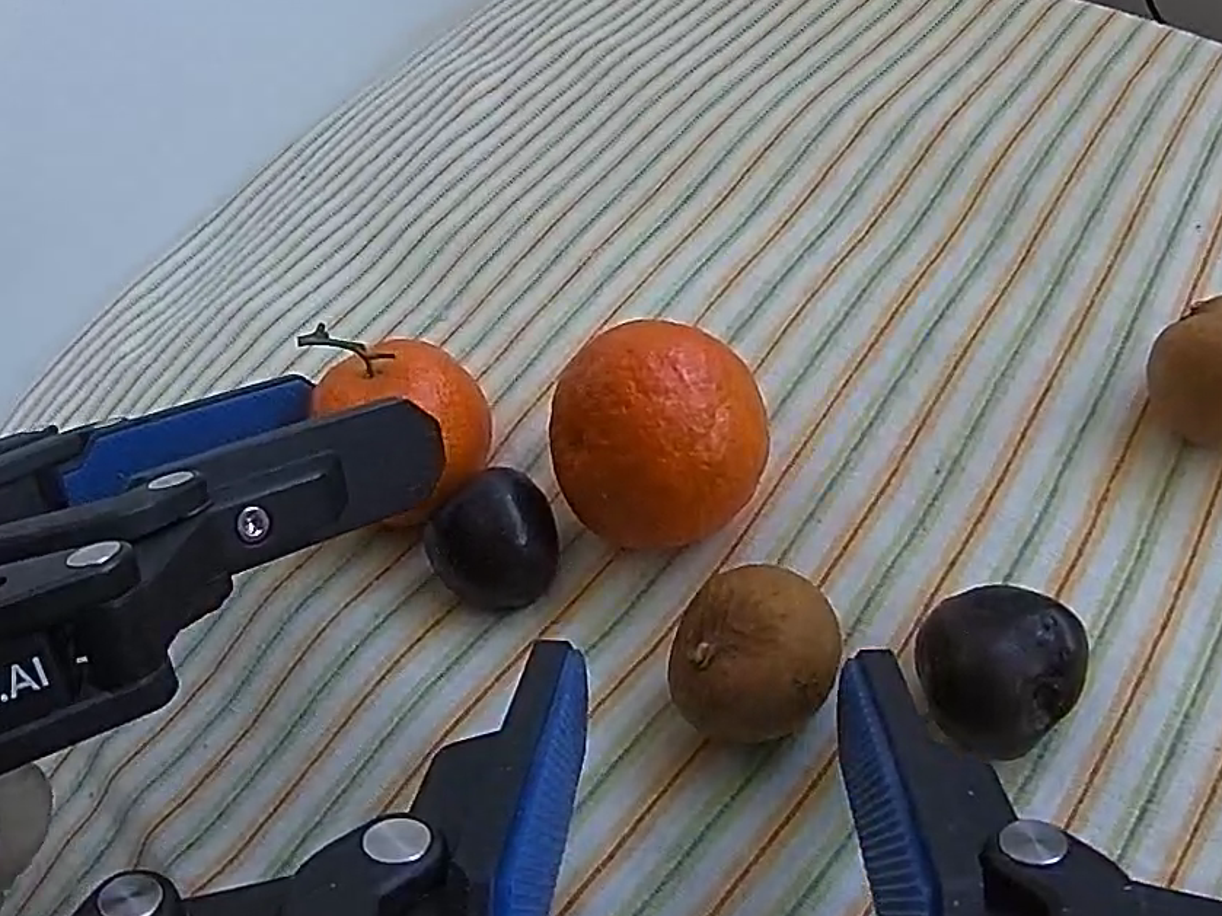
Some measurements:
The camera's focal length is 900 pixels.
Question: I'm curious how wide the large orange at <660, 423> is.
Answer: 3.6 centimetres

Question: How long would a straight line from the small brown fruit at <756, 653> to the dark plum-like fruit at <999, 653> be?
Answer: 3.4 centimetres

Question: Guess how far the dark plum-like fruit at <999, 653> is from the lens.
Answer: 11.5 centimetres

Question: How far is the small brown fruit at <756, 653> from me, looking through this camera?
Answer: 12.3 centimetres

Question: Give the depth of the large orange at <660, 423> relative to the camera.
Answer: 14.1 centimetres

